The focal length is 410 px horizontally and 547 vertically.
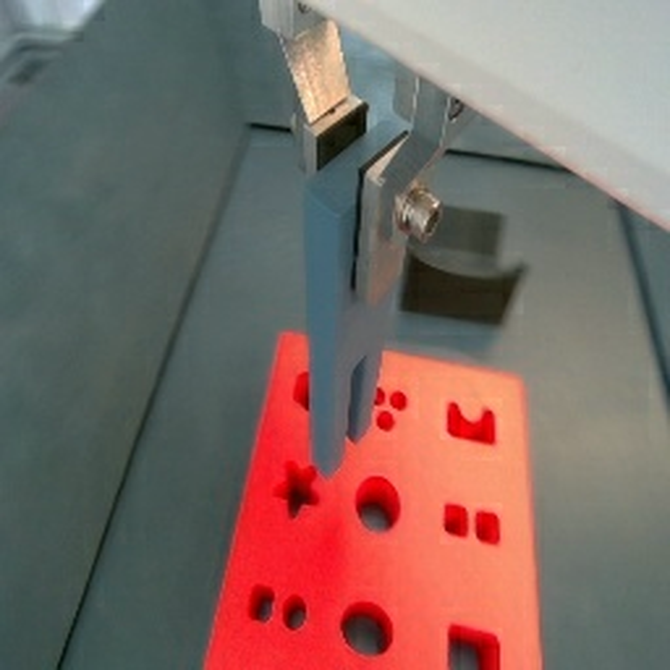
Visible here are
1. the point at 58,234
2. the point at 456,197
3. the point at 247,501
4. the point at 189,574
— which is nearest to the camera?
the point at 247,501

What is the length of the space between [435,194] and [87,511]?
49.2cm

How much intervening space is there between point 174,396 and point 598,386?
0.449m

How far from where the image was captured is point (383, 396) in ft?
1.234

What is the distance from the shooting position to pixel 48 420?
34.5cm

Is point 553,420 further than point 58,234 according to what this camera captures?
Yes

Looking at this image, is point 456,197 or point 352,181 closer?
point 352,181

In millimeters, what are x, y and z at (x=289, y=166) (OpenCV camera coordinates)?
(-55, -186, 592)

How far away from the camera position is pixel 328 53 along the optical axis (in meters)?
0.110

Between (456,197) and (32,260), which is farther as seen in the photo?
(456,197)

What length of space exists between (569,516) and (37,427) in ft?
1.537

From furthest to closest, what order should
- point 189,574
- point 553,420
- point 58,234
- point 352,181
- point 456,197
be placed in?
point 456,197 > point 553,420 > point 58,234 > point 189,574 > point 352,181

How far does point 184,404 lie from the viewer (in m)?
0.425

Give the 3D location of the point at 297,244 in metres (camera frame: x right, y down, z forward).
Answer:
(-0.038, -0.089, 0.524)

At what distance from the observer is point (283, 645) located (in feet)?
0.940

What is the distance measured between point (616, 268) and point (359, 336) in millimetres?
487

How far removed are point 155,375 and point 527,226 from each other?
47.8 cm

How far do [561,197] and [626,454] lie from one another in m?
0.284

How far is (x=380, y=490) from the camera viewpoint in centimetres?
35.0

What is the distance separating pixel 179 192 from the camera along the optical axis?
1.633ft

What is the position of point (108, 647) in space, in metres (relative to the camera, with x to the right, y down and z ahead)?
(-0.178, 0.189, 0.330)

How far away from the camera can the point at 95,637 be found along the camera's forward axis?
1.092ft

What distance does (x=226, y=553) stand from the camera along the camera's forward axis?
1.185 ft
